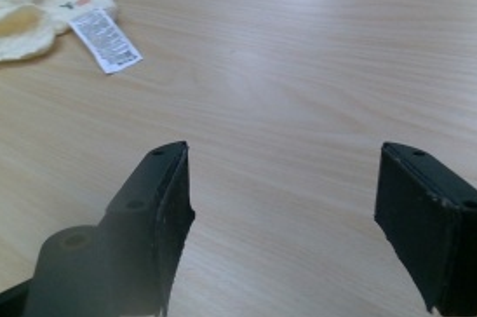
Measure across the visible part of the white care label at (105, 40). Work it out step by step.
Actual size ≈ 2.7 cm
Opposite edges: (91, 51), (119, 30)
Size in pixels = √((119 − 91)² + (51 − 30)²) = 35 px
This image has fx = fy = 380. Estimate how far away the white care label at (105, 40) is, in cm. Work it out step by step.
Distance from the camera = focal length × actual size / size in pixels = 380 × 2.7 / 35 = 29.3 cm
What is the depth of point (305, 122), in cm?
20.1
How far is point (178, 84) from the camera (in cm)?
24.1
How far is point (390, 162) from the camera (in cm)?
9.4
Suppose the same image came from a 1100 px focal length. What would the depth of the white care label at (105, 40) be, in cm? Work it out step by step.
Distance from the camera = focal length × actual size / size in pixels = 1100 × 2.7 / 35 = 84.9 cm
